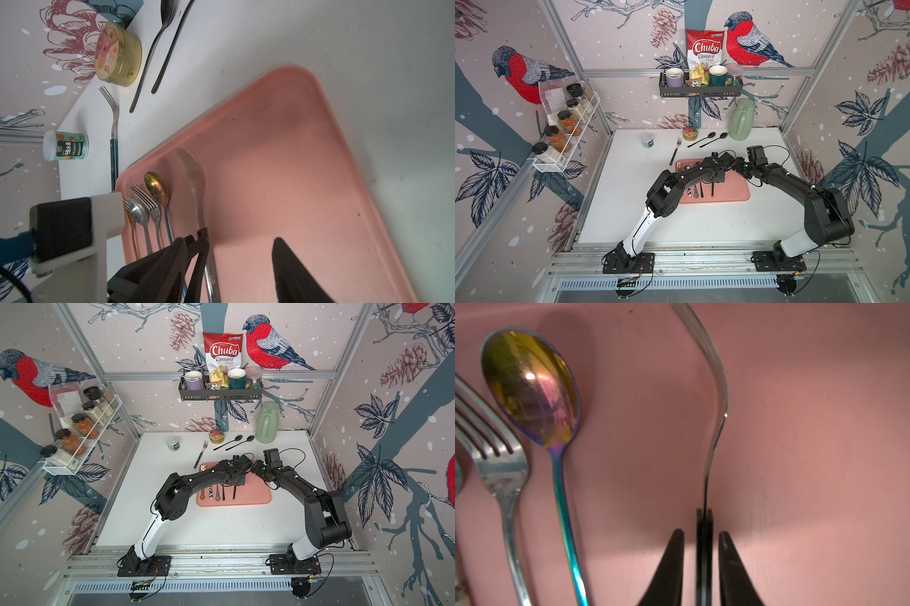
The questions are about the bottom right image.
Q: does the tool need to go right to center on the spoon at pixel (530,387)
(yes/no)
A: No.
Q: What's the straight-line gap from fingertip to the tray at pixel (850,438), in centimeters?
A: It measures 9.6 cm.
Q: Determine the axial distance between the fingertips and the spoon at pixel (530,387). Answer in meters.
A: 0.027 m more.
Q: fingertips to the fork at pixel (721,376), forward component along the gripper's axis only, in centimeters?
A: 4.6 cm more.
